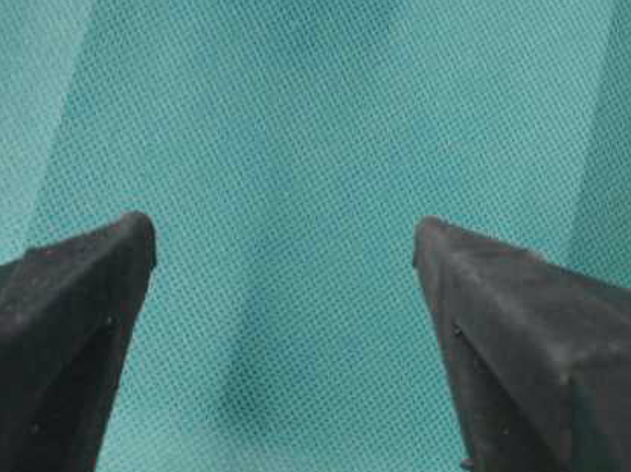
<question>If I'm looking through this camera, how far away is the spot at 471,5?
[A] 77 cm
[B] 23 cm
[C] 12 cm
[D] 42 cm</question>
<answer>B</answer>
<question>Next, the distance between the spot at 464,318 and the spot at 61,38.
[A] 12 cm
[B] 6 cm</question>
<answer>A</answer>
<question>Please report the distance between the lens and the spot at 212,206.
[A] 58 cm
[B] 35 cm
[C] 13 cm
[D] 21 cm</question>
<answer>D</answer>
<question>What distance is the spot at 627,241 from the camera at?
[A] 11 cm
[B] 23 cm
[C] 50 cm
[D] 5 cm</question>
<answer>B</answer>
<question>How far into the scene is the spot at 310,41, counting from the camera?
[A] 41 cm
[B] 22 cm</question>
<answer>B</answer>
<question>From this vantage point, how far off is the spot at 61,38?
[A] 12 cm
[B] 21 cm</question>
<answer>B</answer>
